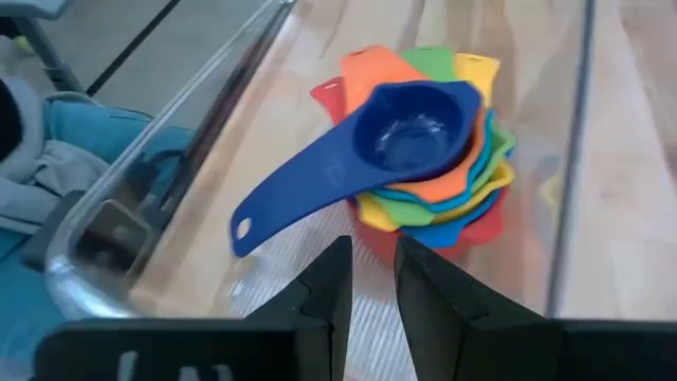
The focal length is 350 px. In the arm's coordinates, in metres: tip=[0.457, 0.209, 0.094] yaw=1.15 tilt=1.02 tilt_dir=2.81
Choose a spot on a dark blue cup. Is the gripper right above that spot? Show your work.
Dark blue cup: pixel (407, 129)
Where the gripper would land: (386, 333)
Offset right in the picture ≈ 0.017 m
Offset up in the picture ≈ 0.069 m
Picture right, in the arm's axes = (cos(yaw), sin(yaw)) = (cos(1.15), sin(1.15)) = (0.408, 0.913)
Picture up, in the arm's axes = (-sin(yaw), cos(yaw)) = (-0.913, 0.408)
Move = offset right * picture right + offset up * picture up = 0.017 * (0.408, 0.913) + 0.069 * (-0.913, 0.408) = (-0.056, 0.044) m
Goal = tip + move = (0.457, 0.209) + (-0.056, 0.044) = (0.401, 0.253) m
Length of the move = sqrt((-0.056)^2 + 0.044^2) = 0.071 m
Lined up (within 0.02 m)? 0.071 >= 0.02, so no
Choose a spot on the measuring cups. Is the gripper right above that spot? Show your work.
Measuring cups: pixel (430, 159)
Where the gripper would land: (386, 333)
Offset right in the picture ≈ 0.025 m
Offset up in the picture ≈ 0.050 m
Picture right, in the arm's axes = (cos(yaw), sin(yaw)) = (cos(1.15), sin(1.15)) = (0.408, 0.913)
Picture up, in the arm's axes = (-sin(yaw), cos(yaw)) = (-0.913, 0.408)
Move = offset right * picture right + offset up * picture up = 0.025 * (0.408, 0.913) + 0.050 * (-0.913, 0.408) = (-0.035, 0.043) m
Goal = tip + move = (0.457, 0.209) + (-0.035, 0.043) = (0.422, 0.252) m
Length of the move = sqrt((-0.035)^2 + 0.043^2) = 0.055 m
Lined up (within 0.02 m)? 0.055 >= 0.02, so no
